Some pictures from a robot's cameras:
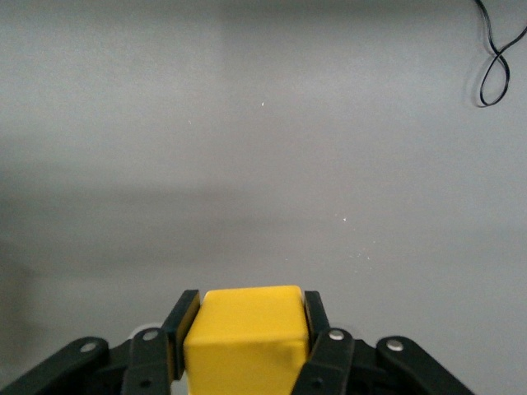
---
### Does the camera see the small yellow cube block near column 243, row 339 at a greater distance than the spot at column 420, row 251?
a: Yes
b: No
b: No

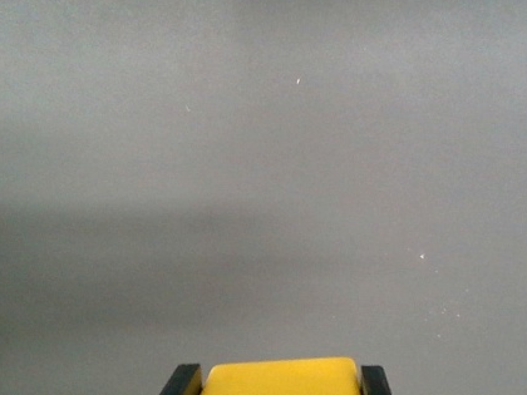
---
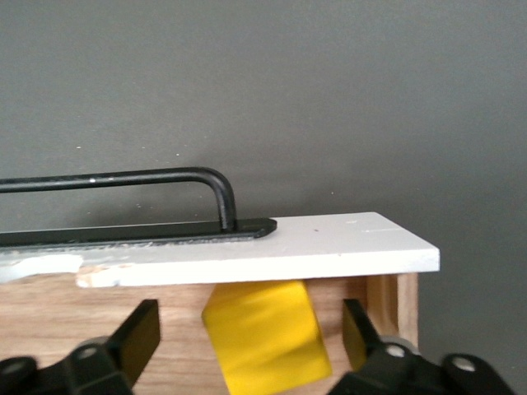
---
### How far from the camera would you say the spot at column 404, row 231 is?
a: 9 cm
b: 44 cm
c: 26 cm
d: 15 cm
d: 15 cm

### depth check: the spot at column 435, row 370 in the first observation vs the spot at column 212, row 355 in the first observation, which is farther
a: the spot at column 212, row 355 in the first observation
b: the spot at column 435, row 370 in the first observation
a: the spot at column 212, row 355 in the first observation

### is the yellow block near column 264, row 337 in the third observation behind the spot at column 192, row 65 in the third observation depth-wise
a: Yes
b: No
b: No

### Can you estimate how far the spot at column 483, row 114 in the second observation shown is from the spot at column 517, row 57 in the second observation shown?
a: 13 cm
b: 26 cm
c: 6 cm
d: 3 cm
c: 6 cm

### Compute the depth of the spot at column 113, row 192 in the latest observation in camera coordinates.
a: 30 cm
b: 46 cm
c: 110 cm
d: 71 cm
a: 30 cm

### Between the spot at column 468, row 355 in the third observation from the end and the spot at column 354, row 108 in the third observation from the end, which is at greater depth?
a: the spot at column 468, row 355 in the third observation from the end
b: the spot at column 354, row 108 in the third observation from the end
a: the spot at column 468, row 355 in the third observation from the end

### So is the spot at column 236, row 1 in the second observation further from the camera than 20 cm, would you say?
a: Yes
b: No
a: Yes

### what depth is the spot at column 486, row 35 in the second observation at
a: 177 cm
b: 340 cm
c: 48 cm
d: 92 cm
c: 48 cm

